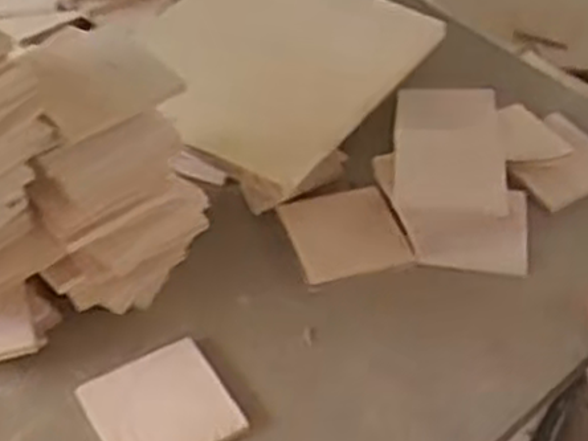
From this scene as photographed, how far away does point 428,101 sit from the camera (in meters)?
0.97

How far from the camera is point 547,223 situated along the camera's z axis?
892mm

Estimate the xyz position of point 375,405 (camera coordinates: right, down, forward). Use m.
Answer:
(0.064, 0.146, 0.782)

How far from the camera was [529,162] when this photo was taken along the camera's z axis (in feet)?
3.04

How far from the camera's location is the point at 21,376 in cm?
79.0

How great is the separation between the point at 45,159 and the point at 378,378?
308 mm

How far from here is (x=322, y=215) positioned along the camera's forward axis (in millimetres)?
905

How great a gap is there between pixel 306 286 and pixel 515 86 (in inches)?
12.50

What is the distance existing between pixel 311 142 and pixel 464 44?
0.21 meters

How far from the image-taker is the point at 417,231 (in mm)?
859

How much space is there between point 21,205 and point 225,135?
0.41 m

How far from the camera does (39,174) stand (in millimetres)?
729

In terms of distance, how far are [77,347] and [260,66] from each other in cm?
38.9

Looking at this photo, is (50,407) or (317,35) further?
(317,35)

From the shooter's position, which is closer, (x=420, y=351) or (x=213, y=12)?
(x=420, y=351)

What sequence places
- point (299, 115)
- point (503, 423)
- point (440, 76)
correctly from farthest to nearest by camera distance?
point (299, 115)
point (440, 76)
point (503, 423)

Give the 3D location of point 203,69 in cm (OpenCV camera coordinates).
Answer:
(-9.3, -15.5, 103.0)

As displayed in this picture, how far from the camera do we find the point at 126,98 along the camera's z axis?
0.83m

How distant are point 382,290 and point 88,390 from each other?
0.839 ft

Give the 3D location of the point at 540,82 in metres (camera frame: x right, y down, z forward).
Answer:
(0.255, -0.142, 1.018)

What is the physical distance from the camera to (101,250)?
0.80 m

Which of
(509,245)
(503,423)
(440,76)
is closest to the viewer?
(503,423)
